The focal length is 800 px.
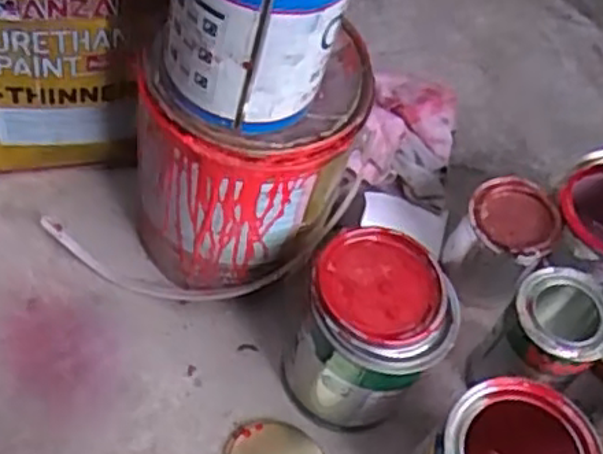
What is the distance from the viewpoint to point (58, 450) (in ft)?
1.890

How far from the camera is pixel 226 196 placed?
0.537 m

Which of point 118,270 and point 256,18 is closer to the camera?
point 256,18

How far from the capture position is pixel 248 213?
0.554 metres

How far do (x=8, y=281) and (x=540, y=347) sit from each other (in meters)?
0.409

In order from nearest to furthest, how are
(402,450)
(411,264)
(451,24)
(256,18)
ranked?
(256,18), (411,264), (402,450), (451,24)

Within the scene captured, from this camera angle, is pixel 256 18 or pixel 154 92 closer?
pixel 256 18

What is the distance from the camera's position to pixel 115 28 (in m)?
0.550

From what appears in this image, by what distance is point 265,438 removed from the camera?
0.657 metres

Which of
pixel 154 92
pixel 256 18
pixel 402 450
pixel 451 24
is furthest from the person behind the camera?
pixel 451 24

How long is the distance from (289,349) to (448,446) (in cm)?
17.8

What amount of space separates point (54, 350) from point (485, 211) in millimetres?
362

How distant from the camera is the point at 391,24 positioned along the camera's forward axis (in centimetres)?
84.5

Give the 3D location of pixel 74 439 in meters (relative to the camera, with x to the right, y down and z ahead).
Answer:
(-0.169, 0.158, 0.581)

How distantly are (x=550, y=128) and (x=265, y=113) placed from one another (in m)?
0.423

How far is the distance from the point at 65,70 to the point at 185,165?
13.3 cm

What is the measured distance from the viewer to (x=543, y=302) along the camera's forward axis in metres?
0.599

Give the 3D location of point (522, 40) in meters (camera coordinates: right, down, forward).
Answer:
(0.231, -0.195, 0.863)

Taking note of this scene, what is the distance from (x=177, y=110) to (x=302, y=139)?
8.3cm

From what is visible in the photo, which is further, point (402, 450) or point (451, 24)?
point (451, 24)

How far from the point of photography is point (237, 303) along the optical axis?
0.673 meters

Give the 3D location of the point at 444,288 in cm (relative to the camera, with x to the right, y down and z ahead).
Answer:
(9.9, 4.3, 56.0)

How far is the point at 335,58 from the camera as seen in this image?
21.94 inches
